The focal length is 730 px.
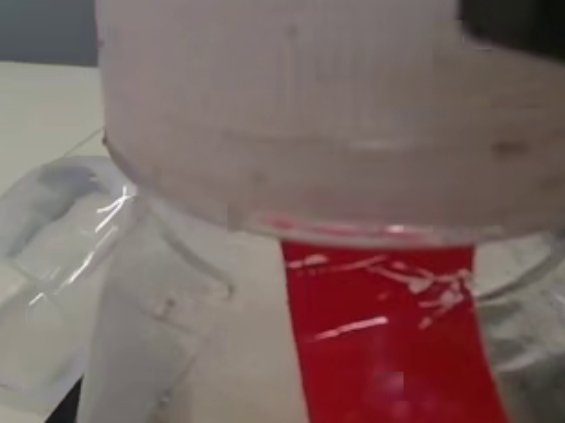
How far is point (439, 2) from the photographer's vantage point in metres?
0.051

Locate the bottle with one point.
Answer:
[395,365]

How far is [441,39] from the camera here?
5.4cm

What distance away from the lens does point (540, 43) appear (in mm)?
46

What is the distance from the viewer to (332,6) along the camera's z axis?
2.14 inches
